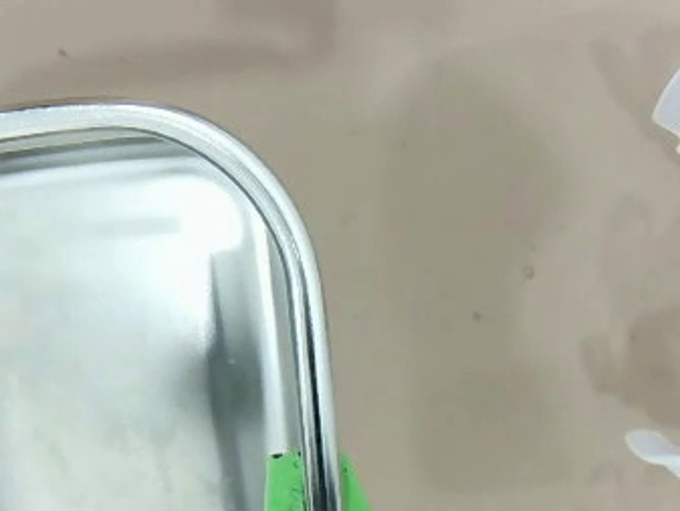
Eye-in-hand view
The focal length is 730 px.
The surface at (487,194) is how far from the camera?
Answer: 10.4 inches.
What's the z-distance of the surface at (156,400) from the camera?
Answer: 10.5 inches.
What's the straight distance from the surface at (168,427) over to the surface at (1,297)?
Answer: 3.2 inches.
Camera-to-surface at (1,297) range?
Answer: 10.0 inches.
